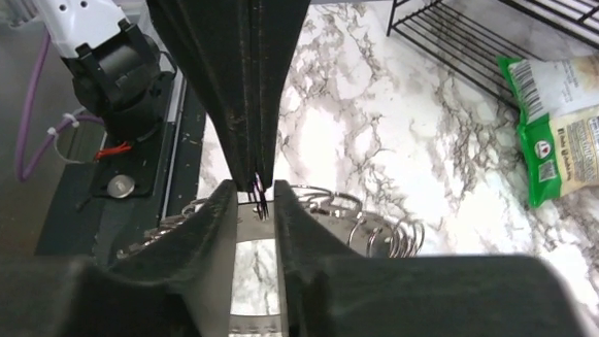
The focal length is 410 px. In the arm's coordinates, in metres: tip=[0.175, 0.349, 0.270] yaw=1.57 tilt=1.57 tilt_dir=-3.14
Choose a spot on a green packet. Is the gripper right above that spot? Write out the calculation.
Green packet: pixel (556, 93)
Where the gripper would land: (255, 189)
Gap right in the picture ≈ 0.292 m
Gap up in the picture ≈ 0.215 m
Picture right, in the arm's axes = (cos(yaw), sin(yaw)) = (cos(1.57), sin(1.57)) = (0.001, 1.000)
Picture up, in the arm's axes = (-sin(yaw), cos(yaw)) = (-1.000, 0.001)
Move = gap right * picture right + gap up * picture up = 0.292 * (0.001, 1.000) + 0.215 * (-1.000, 0.001) = (-0.215, 0.292) m
Target = tip + move = (0.175, 0.349) + (-0.215, 0.292) = (-0.040, 0.641) m
Length of the move = sqrt((-0.215)^2 + 0.292^2) = 0.363 m
Lined up (within 0.02 m)? 0.363 >= 0.02, so no
